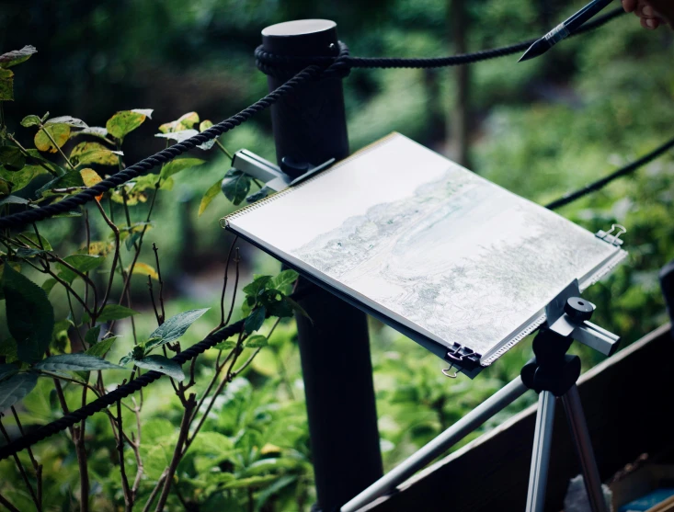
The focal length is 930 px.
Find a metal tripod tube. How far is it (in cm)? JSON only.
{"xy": [584, 449], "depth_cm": 82.0}
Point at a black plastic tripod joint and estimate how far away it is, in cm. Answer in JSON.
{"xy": [555, 354], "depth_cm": 78.4}
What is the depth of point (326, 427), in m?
0.941
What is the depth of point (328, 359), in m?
0.921
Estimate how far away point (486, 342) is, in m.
0.747
